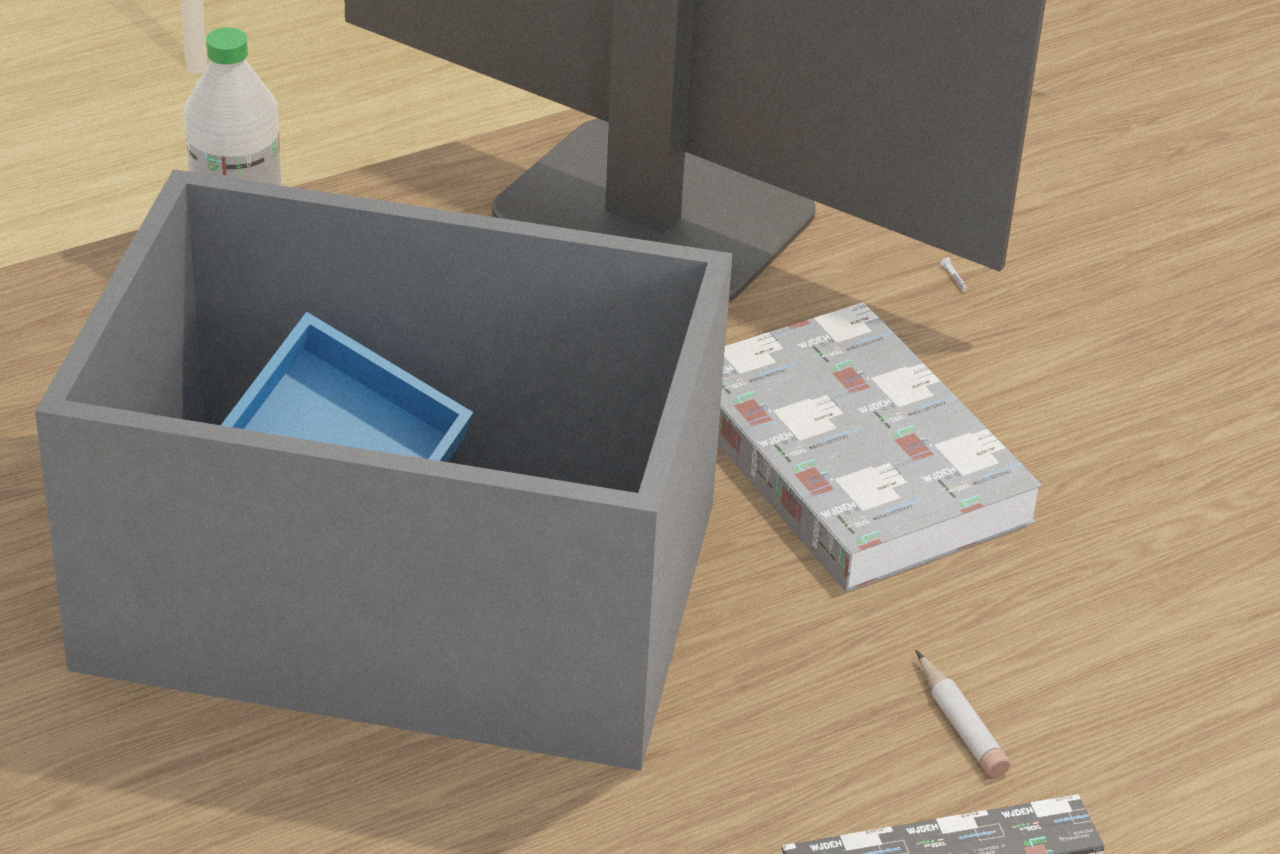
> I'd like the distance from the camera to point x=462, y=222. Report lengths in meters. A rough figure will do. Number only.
1.9
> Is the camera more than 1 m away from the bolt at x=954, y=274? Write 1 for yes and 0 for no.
1
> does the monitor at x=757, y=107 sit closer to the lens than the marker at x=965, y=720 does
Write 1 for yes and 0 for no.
0
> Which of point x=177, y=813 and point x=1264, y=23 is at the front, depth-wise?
point x=177, y=813
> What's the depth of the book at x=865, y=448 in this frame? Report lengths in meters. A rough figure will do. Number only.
2.0
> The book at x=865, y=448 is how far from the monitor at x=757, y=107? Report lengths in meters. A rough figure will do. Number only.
0.3
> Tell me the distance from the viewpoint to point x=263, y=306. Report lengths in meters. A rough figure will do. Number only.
1.9
